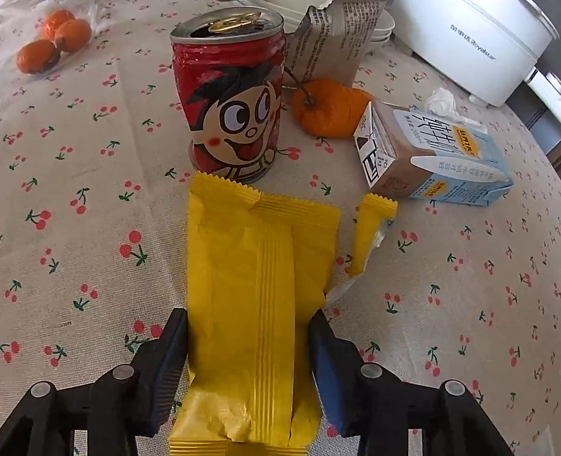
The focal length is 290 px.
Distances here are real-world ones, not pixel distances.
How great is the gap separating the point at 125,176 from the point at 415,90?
0.278 metres

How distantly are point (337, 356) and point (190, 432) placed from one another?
0.188 ft

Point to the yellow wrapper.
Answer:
[258, 315]

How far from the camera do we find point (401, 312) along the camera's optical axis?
0.468 ft

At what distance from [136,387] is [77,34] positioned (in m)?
0.293

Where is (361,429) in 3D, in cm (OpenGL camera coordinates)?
(2.3, -5.2, -6.1)

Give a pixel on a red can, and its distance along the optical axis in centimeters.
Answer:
(232, 97), 10.5 centimeters

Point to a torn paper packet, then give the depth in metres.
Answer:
(334, 40), 0.141 metres

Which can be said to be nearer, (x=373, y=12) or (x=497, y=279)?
(x=373, y=12)

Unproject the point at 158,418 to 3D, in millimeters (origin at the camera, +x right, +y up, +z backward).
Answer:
(-32, -51, -61)

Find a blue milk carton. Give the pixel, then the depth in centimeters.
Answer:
(434, 158), 14.2 centimeters

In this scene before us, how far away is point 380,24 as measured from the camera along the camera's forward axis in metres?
0.228

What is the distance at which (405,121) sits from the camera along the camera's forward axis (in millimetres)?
155

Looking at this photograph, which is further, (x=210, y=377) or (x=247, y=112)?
(x=247, y=112)

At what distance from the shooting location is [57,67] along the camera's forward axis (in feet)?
0.575

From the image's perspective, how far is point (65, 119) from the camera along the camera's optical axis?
151 millimetres

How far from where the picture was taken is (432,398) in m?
0.067

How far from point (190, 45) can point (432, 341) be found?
183 mm

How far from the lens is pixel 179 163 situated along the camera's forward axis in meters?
0.153

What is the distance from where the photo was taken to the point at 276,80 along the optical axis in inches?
4.64

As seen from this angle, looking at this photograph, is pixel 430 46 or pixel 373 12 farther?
pixel 430 46
